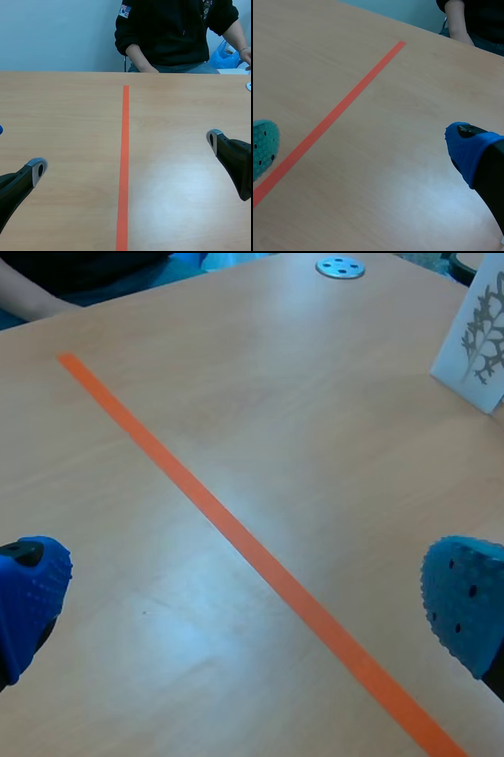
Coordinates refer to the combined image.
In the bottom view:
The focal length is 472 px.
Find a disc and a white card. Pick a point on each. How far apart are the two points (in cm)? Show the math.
Disc: at (339, 266), depth: about 73.9 cm
White card: at (492, 324), depth: about 47.0 cm
Gap in the image plane: about 22.9 cm
Depth gap = 73.9 - 47.0 = 26.9 cm
Total distance = sqrt(gap in the image plane^2 + depth gap^2) = sqrt(22.9^2 + 26.9^2) = 35.3 cm
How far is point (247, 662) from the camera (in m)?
0.32
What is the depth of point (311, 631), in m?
0.34
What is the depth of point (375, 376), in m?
0.55
